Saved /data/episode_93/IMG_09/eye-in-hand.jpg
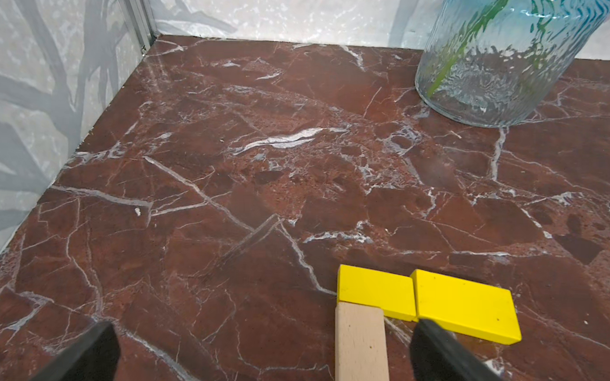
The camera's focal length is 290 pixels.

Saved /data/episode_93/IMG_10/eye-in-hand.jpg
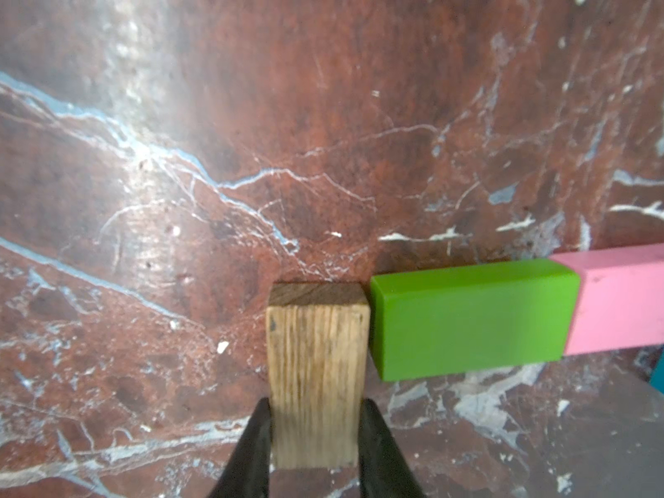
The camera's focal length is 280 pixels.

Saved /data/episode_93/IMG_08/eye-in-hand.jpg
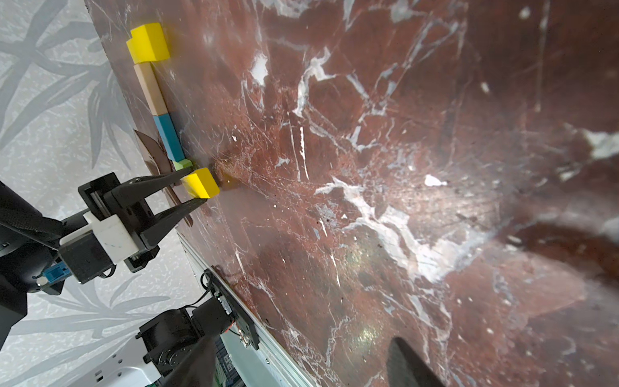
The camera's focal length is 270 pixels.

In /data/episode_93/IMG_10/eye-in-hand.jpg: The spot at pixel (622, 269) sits 0.089 meters from the camera.
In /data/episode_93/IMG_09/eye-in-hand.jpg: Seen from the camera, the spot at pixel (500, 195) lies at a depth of 0.290 meters.
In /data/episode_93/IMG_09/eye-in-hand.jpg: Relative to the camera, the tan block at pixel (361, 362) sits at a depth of 0.191 meters.
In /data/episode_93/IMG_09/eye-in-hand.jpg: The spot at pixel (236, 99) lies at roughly 0.341 meters from the camera.
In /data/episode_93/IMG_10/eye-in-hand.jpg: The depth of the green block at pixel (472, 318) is 0.087 meters.
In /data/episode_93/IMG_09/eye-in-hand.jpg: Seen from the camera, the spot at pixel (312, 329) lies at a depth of 0.212 meters.
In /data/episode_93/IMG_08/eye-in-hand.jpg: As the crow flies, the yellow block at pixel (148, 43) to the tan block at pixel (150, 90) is 0.089 meters.
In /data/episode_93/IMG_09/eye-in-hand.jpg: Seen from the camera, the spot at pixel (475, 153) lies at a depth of 0.318 meters.
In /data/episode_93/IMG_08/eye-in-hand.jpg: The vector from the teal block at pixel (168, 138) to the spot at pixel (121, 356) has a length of 0.330 meters.
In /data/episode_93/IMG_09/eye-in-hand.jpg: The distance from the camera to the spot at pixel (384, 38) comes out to 0.448 meters.
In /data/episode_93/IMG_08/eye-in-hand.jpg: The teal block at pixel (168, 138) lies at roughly 0.359 meters from the camera.
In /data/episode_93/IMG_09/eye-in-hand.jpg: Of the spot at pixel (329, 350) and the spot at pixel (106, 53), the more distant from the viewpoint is the spot at pixel (106, 53).
